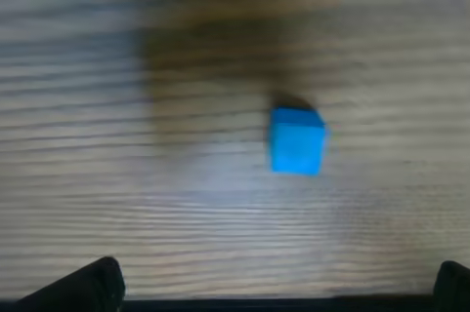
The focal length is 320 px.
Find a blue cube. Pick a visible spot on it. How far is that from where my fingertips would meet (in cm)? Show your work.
Where the fingertips would meet: at (278, 277), depth ≈ 9.9 cm
Blue cube: at (296, 125), depth ≈ 14.9 cm
Forward = object depth − fingertip depth = 14.9 − 9.9 = 5.0 cm
Right of the fingertips ≈ 0.9 cm
Down from the fingertips ≈ -5.5 cm
Total distance = √(forward² + right² + down²) = √(5.0² + 0.9² + (-5.5)²) = 7.5 cm
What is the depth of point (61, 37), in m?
0.147
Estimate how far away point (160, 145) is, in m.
0.175
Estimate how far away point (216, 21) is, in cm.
14.8
